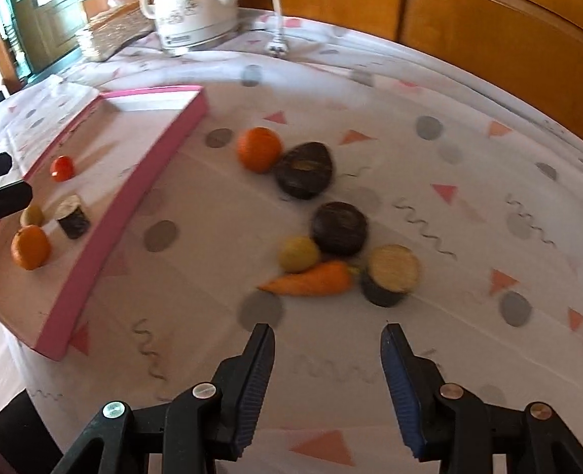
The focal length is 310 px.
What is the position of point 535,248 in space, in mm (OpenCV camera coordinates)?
(214, 8, 214)

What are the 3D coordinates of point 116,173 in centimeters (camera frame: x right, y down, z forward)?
(-18.1, -6.5, 28.0)

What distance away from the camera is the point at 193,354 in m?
0.183

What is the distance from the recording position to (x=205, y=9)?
40.3 centimetres

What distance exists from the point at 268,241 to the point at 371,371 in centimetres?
11.6

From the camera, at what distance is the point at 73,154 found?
0.316 meters

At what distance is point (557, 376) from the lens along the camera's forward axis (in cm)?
15.0

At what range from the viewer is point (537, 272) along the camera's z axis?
201 mm

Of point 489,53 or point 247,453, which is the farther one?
point 489,53

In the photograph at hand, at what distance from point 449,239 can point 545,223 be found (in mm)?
117

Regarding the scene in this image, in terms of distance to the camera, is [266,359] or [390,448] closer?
[266,359]

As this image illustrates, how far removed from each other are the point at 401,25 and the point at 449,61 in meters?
0.090

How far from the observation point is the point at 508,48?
0.274 metres

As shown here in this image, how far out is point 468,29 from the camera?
297 millimetres

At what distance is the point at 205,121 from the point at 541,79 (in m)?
0.422

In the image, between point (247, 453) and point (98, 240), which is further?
point (98, 240)

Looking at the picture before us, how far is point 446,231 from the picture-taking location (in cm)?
23.0

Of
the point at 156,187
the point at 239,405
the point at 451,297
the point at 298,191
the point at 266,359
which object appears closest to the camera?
the point at 239,405

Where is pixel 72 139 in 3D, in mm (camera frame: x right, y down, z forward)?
(-291, -128, 321)

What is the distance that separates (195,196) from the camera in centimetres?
25.7

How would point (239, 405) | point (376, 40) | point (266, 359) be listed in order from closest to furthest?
point (239, 405) < point (266, 359) < point (376, 40)

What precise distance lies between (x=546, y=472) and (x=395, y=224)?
0.214 metres
